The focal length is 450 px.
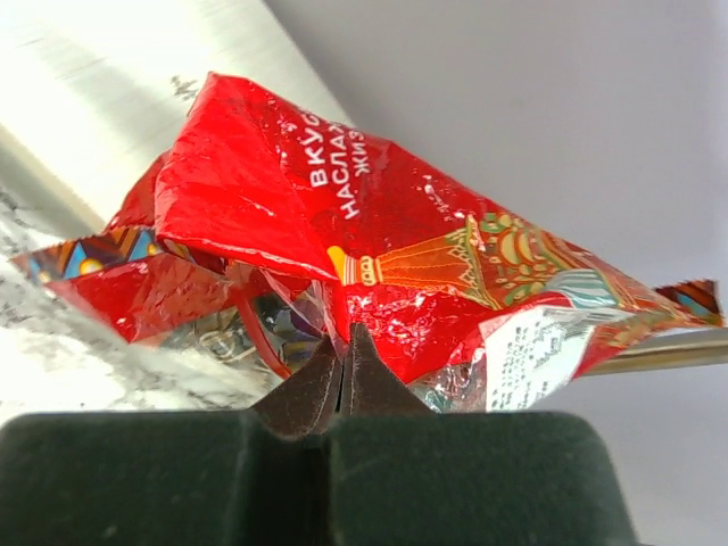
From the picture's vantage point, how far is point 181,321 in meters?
0.170

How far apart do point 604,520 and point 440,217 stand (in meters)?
0.142

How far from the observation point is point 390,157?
17.1 centimetres

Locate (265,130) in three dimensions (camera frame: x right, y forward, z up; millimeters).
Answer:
(-32, 139, 45)

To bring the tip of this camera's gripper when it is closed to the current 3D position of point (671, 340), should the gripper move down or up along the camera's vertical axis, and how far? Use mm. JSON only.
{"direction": "down", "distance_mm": 30}

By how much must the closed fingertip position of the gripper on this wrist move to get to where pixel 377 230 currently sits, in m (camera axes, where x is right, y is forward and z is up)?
(0.010, 0.006, 0.035)

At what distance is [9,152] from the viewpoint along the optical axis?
0.240 metres

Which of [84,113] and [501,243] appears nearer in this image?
[501,243]

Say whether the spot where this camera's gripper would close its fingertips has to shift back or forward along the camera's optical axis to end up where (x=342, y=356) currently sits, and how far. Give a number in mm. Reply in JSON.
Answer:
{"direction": "back", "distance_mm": 36}

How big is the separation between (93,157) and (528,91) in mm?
268

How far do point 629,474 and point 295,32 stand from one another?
47.6 cm

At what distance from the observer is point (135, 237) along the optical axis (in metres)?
0.165

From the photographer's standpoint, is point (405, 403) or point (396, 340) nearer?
point (405, 403)

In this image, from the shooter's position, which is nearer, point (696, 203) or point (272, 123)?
point (272, 123)

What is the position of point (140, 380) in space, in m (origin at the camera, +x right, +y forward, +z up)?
(-0.131, 0.257, -0.061)

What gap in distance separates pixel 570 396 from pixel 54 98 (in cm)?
47.8

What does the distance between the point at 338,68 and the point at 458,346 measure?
267 millimetres

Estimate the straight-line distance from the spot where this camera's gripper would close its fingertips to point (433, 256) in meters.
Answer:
0.040

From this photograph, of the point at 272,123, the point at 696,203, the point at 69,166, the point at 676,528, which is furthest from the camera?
the point at 676,528

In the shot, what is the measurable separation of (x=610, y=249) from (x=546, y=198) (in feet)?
0.231

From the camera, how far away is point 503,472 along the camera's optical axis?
0.031 metres

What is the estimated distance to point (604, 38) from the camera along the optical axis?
0.269 meters

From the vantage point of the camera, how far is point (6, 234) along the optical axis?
23.0cm

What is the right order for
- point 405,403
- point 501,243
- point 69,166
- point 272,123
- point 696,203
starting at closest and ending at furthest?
point 405,403
point 272,123
point 501,243
point 69,166
point 696,203

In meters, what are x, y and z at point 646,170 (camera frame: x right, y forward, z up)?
(0.199, 0.315, 0.075)

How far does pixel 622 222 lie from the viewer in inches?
13.61

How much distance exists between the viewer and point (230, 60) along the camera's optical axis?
0.915ft
